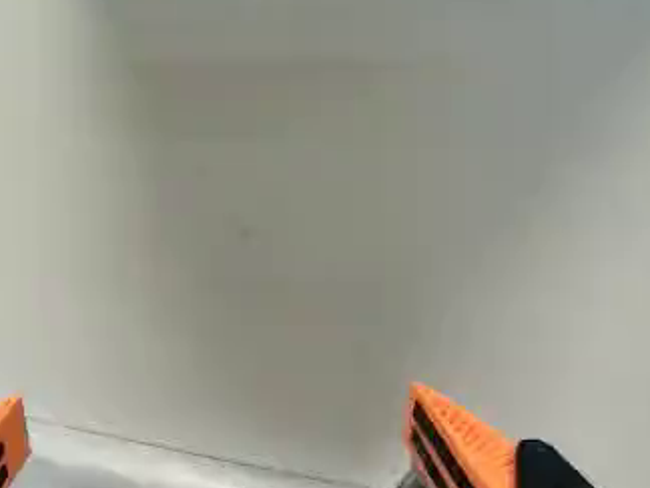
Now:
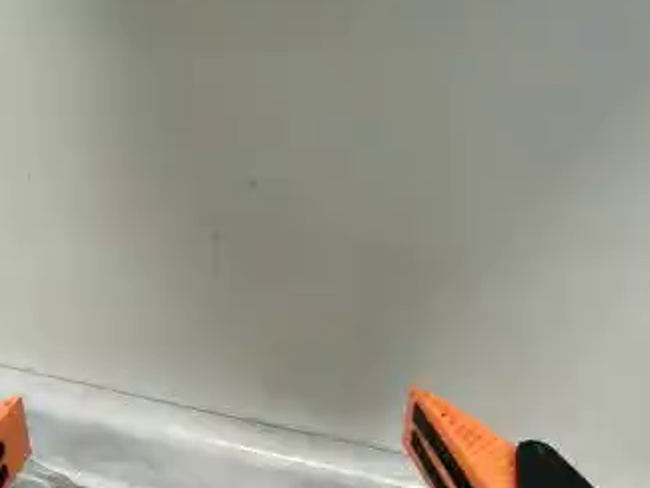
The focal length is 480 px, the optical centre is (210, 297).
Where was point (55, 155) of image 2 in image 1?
[77, 213]
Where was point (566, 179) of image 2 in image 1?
[512, 226]
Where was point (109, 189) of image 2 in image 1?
[123, 242]
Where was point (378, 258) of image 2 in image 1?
[359, 299]
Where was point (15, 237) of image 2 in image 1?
[35, 287]
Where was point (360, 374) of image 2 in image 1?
[351, 413]
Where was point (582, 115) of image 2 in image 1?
[517, 172]
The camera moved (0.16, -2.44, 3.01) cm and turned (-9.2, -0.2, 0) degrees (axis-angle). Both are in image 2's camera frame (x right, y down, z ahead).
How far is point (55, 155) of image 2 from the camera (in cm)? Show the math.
In image 1: (77, 213)
Lens distortion: small
Without the rotation = (77, 213) rotated by (9.2, 0.2, 0) degrees = (73, 131)
Shift in y = 131 - 155 = -24 px
Pixels from centre = 131 - 297 = -166 px
Depth = (focal length * move down - pixels from centre * move ahead) / shift = (480 * (-2.44) - (-166) * 3.01) / (-24) = (-1171.2 - (-499.66)) / (-24) = -671.54 / (-24) = 28.0 cm
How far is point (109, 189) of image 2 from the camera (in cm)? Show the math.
In image 1: (123, 242)
Lens distortion: small
Without the rotation = (123, 242) rotated by (9.2, 0.2, 0) degrees = (122, 162)
Shift in y = 162 - 189 = -27 px
Pixels from centre = 162 - 297 = -135 px
Depth = (focal length * move down - pixels from centre * move ahead) / shift = (480 * (-2.44) - (-135) * 3.01) / (-27) = (-1171.2 - (-406.35)) / (-27) = -764.85 / (-27) = 28.3 cm
